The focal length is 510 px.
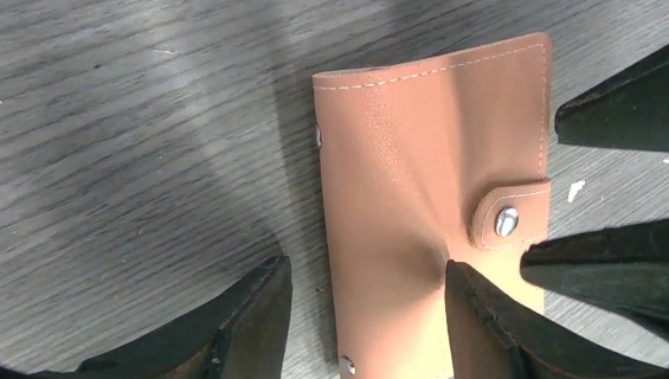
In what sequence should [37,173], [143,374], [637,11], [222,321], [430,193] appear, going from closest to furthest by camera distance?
1. [143,374]
2. [222,321]
3. [37,173]
4. [430,193]
5. [637,11]

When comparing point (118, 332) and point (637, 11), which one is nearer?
point (118, 332)

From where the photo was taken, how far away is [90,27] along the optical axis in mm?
113

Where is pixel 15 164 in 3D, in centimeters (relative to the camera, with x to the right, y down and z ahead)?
(-6.8, -0.5, 11.5)

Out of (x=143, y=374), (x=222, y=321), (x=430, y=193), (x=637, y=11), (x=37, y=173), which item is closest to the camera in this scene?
(x=143, y=374)

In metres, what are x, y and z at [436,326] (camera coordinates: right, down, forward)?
(0.032, 0.043, 0.158)

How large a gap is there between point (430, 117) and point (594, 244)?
52 millimetres

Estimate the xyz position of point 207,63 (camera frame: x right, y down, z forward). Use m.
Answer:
(-0.030, -0.030, 0.126)

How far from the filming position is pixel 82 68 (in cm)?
11.5

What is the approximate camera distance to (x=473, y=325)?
0.335ft

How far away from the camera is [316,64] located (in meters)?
0.138

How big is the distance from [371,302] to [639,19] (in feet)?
0.496

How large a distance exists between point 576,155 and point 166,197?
0.504 ft

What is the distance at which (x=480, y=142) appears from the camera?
0.145 meters

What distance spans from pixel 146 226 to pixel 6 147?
0.112ft

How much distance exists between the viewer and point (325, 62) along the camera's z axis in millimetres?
139

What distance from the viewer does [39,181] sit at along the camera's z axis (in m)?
0.118

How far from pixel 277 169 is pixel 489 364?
0.258 ft

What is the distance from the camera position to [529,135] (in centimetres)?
15.3

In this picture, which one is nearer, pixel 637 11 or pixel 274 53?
pixel 274 53

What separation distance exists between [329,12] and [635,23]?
0.129 m

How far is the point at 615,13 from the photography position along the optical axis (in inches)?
7.17

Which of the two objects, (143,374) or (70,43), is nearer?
(143,374)
